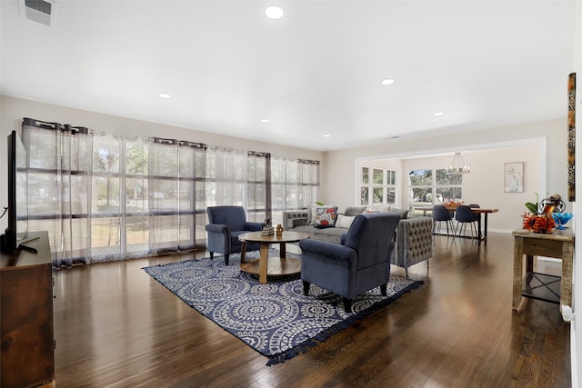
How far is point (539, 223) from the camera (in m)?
2.613
